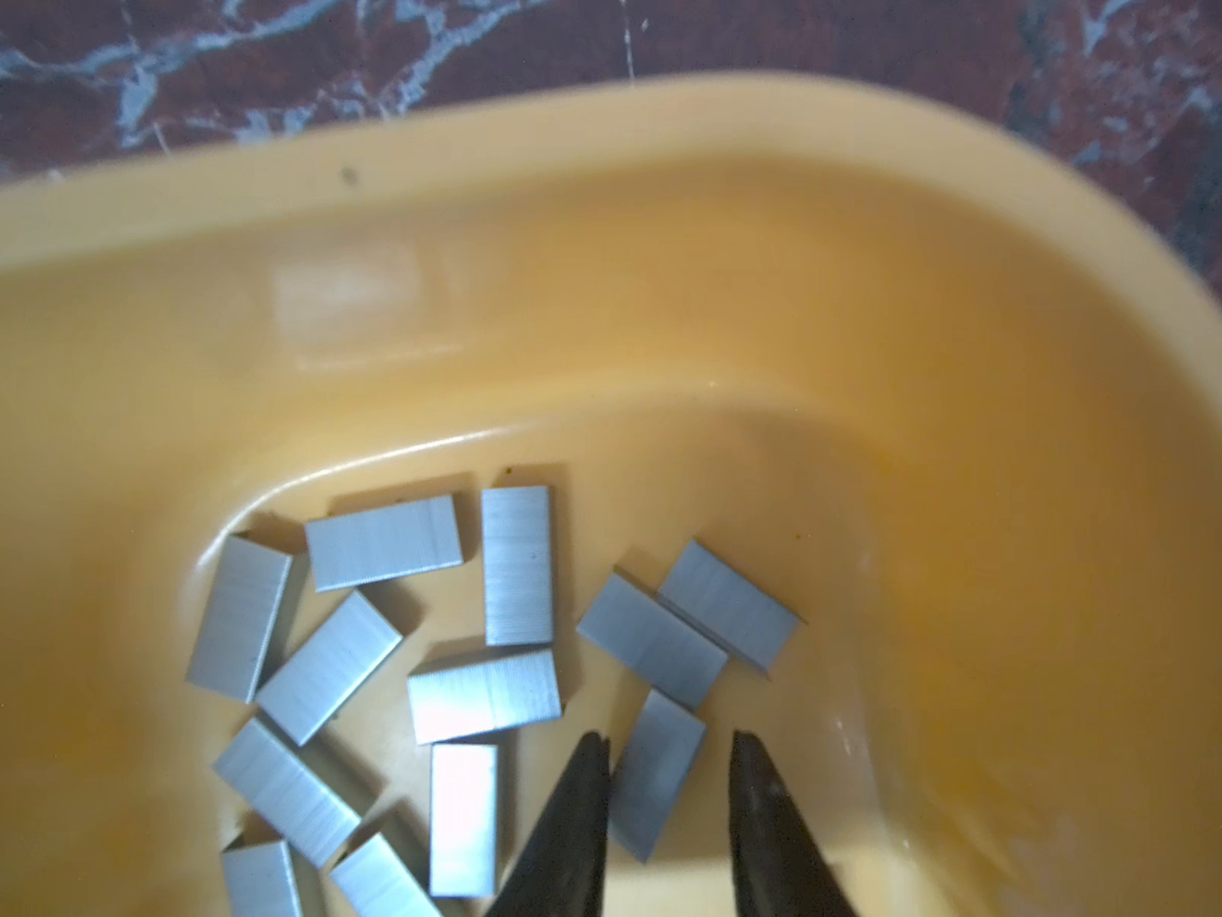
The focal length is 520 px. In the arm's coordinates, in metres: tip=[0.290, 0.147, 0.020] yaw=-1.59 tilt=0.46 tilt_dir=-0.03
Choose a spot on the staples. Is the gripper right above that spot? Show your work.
Staples: at (482, 691)
Going straight down, the gripper lands at: (658, 744)
Offset right in the picture ≈ -0.032 m
Offset up in the picture ≈ 0.011 m
Picture right, in the arm's axes = (cos(yaw), sin(yaw)) = (cos(-1.59), sin(-1.59)) = (-0.019, -1.000)
Picture up, in the arm's axes = (-sin(yaw), cos(yaw)) = (1.000, -0.019)
Move = offset right * picture right + offset up * picture up = -0.032 * (-0.019, -1.000) + 0.011 * (1.000, -0.019) = (0.012, 0.032) m
Goal = tip + move = (0.290, 0.147) + (0.012, 0.032) = (0.302, 0.179) m
Length of the move = sqrt(0.012^2 + 0.032^2) = 0.034 m
Lined up (within 0.02 m)? 0.034 >= 0.02, so no
